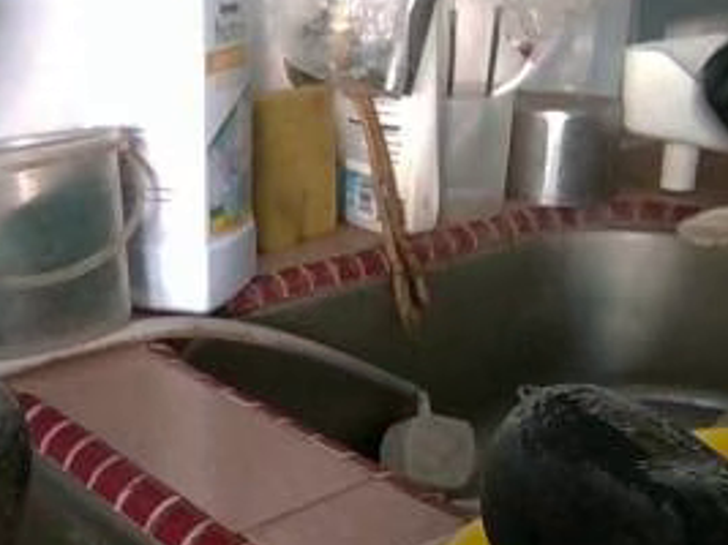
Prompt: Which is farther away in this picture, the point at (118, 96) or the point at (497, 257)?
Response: point at (497, 257)

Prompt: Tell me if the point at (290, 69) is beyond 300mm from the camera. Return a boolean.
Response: True

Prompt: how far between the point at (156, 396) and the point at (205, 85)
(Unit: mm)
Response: 154

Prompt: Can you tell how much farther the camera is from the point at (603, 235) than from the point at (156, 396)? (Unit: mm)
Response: 299

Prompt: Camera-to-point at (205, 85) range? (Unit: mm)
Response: 522

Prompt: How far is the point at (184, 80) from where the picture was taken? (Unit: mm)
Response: 518

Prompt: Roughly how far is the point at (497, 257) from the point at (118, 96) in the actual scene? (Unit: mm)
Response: 297

